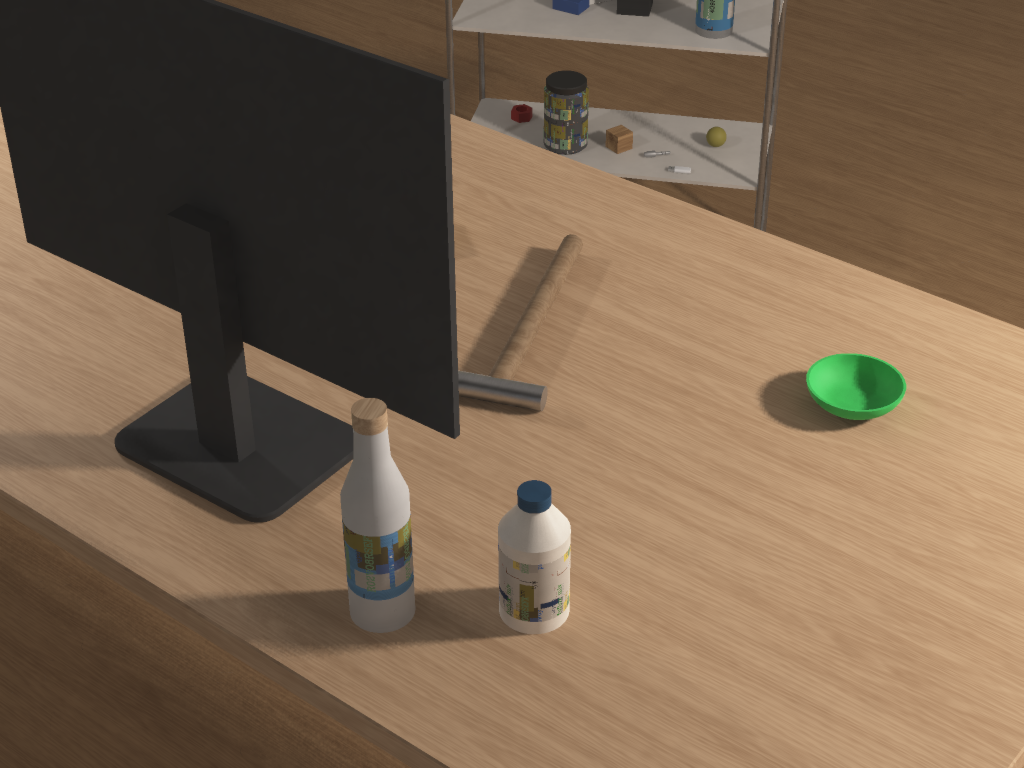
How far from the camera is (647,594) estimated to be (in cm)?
162.9

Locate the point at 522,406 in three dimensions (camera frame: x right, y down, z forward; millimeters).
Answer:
(11, 24, 1849)

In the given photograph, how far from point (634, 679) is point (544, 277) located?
615 mm

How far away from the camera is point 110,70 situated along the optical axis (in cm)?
162.8

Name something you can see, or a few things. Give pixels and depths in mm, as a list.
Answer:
- bottle (376, 527): 1516 mm

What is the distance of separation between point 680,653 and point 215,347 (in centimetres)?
53.1

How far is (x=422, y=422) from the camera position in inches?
63.11

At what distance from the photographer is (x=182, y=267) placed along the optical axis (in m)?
1.666

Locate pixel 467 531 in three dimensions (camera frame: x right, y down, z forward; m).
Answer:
(-0.043, 0.142, 1.701)

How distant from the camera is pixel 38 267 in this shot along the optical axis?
2.087 meters

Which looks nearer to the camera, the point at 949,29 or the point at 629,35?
the point at 629,35

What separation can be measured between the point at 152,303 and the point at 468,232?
0.390 meters

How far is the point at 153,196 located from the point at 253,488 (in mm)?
300

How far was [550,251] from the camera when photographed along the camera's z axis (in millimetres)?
2109

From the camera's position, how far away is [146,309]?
2014mm

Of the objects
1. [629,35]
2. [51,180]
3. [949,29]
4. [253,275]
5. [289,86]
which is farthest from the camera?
[949,29]

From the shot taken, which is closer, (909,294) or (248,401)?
(248,401)

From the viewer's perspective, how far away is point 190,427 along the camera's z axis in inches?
71.64
